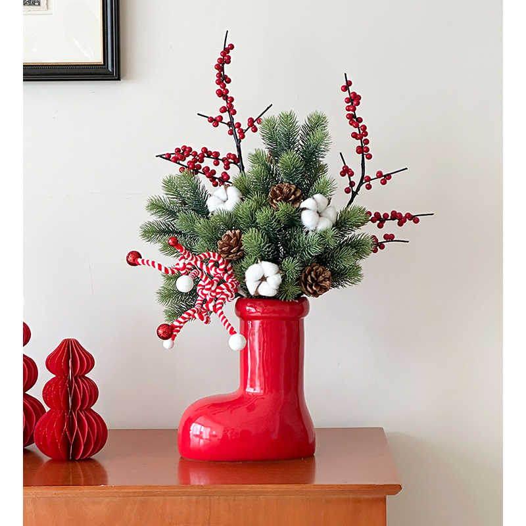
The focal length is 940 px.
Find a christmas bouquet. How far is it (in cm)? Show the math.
Position in the image: (262, 263)
Opposite edges: (225, 36), (235, 457)
Size in the image = √((235 - 225)² + (457 - 36)²) = 421 px
Real size ≈ 58.6 cm
Depth = focal length × real size / size in the image = 940 × 58.6 / 421 = 130.8 cm
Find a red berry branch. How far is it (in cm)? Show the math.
Position in the image: (365, 178)
Opposite edges: (344, 74), (392, 241)
Size in the image = √((392 - 344)² + (241 - 74)²) = 174 px
Real size ≈ 25.3 cm
Depth = focal length × real size / size in the image = 940 × 25.3 / 174 = 136.7 cm
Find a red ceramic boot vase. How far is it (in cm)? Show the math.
Position in the image: (258, 394)
Opposite edges: (230, 459), (302, 298)
Size in the image = √((302 - 230)² + (459 - 298)²) = 176 px
Real size ≈ 24.8 cm
Depth = focal length × real size / size in the image = 940 × 24.8 / 176 = 132.5 cm
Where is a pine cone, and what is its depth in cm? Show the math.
Position in the image: (315, 280)
Opposite edges: (306, 293), (325, 267)
Size in the image = √((325 - 306)² + (293 - 267)²) = 32 px
Real size ≈ 4.3 cm
Depth = focal length × real size / size in the image = 940 × 4.3 / 32 = 126.3 cm
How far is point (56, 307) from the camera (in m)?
1.593
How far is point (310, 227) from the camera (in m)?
1.268
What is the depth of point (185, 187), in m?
1.343
